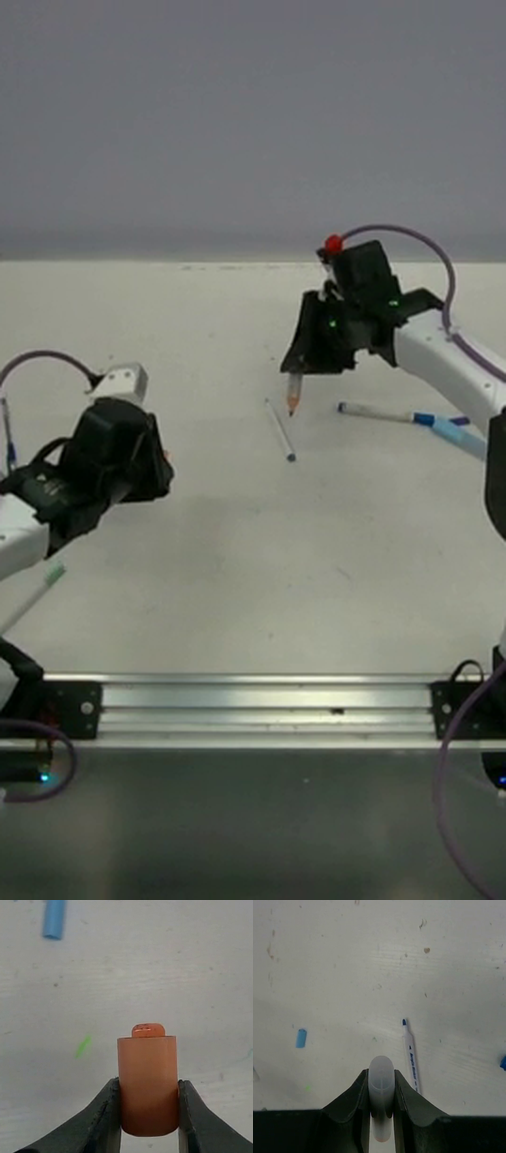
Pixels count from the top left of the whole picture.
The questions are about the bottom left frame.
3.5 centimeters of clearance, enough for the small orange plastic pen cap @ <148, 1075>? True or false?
true

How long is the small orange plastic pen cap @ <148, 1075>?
4.5 centimeters

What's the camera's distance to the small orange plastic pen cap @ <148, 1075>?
13.0 centimeters

